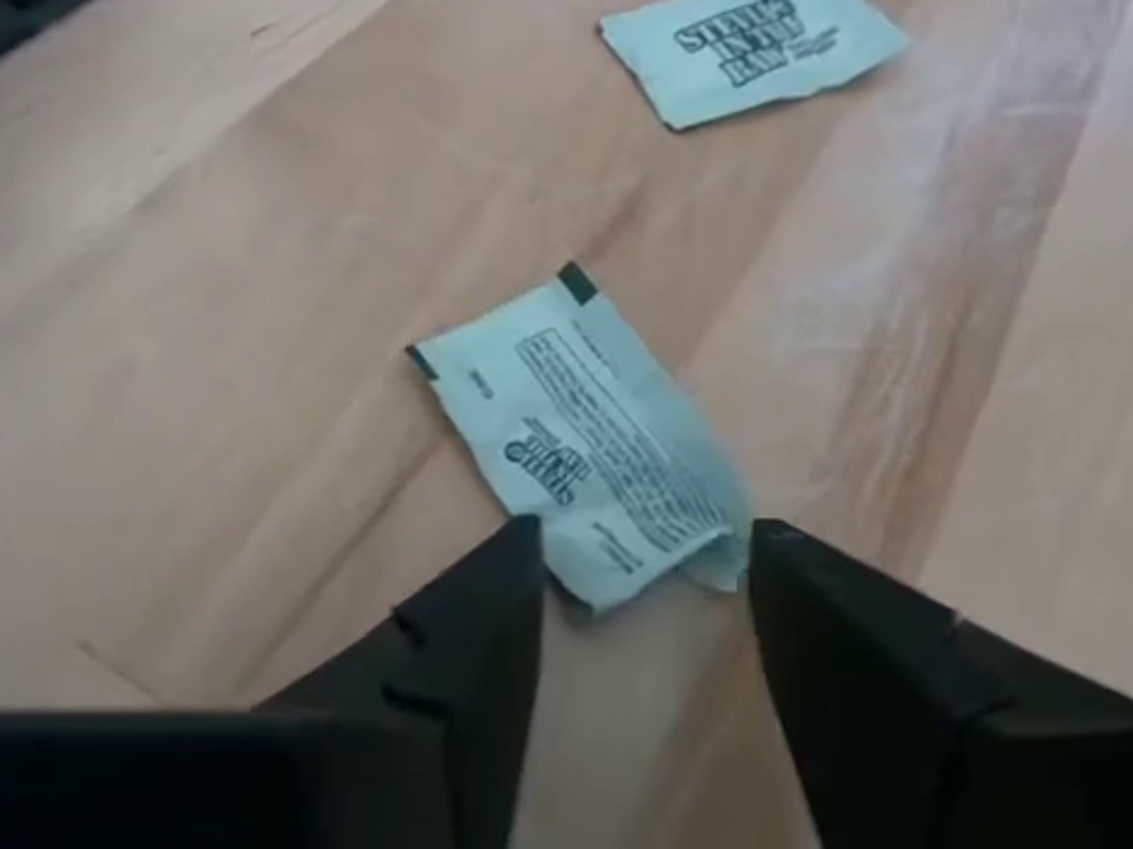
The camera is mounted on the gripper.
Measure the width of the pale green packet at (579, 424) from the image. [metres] 0.033 m
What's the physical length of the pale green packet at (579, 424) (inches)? 1.9 in
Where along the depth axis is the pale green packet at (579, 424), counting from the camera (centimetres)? 11.8 cm
